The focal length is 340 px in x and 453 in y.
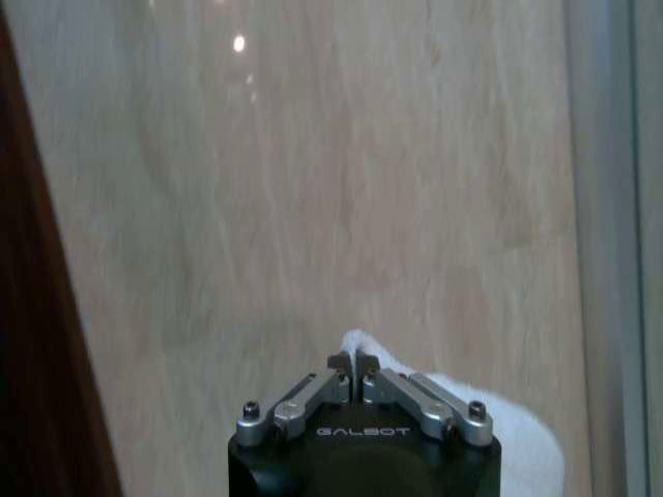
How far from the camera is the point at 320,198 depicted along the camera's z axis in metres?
0.352

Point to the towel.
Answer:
[517,436]

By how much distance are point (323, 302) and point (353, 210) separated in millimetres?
81

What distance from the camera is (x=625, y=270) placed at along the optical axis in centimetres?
35.2

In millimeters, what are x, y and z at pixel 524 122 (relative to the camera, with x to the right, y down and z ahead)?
(209, -107, 365)

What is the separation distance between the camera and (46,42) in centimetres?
31.4

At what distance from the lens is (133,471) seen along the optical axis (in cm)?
36.1

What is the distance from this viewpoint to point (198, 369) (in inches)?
14.06

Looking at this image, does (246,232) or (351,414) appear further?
(246,232)

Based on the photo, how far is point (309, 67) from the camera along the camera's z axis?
337 mm

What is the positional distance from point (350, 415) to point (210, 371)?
0.264 m

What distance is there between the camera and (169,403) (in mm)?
358

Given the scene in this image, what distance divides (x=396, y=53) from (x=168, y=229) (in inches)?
10.67

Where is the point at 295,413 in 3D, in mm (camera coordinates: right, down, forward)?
(-15, 47, 130)

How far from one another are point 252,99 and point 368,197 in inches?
5.51

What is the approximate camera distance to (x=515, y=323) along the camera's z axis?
0.386 metres

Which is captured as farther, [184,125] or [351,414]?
[184,125]
